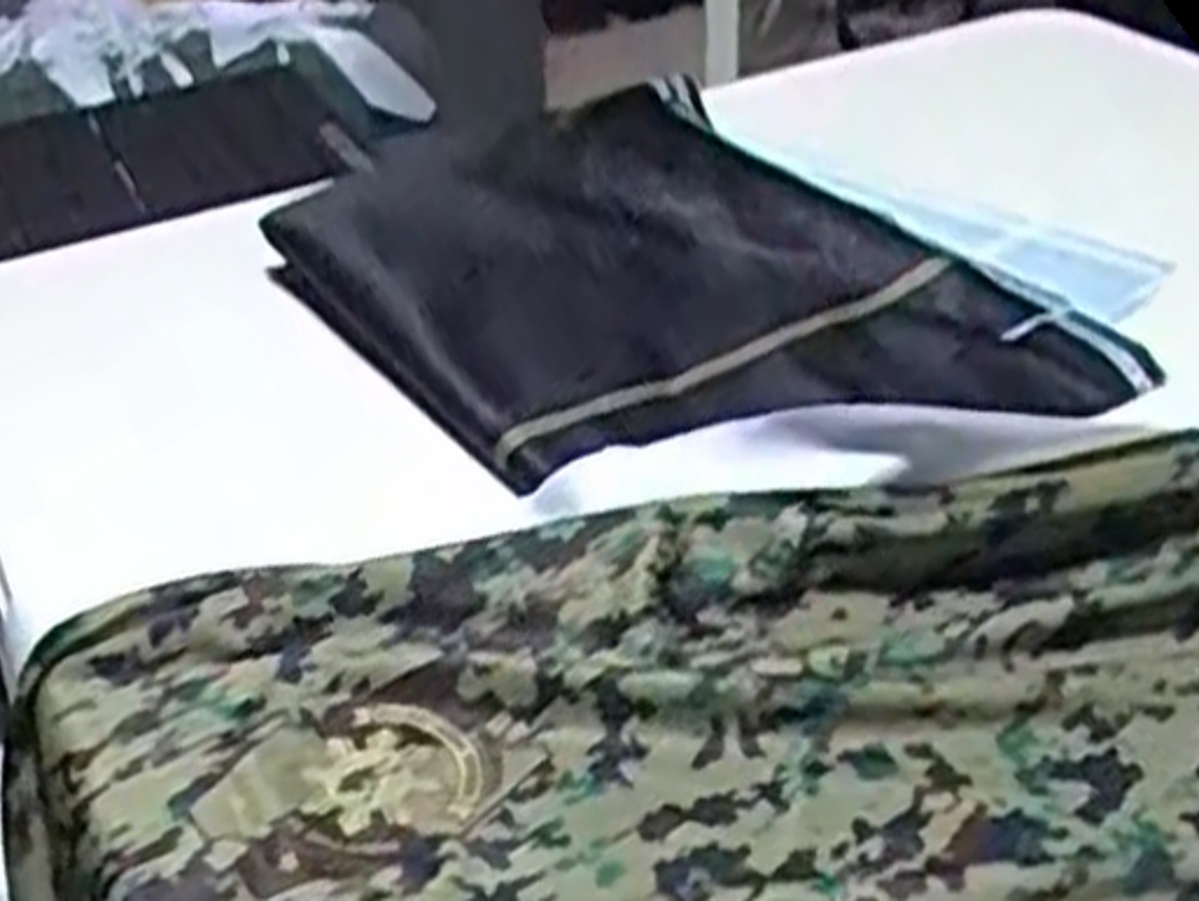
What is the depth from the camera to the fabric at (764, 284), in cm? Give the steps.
Opposite edges: (263, 222), (1158, 380)
Actual span across the view ~ 32.4 cm
Span in pixels = sqrt((1158 - 263)**2 + (380 - 222)**2) = 909 px
Focal length ~ 1640 px
Depth = focal length * actual span / span in pixels = 1640 * 32.4 / 909 = 58.5 cm
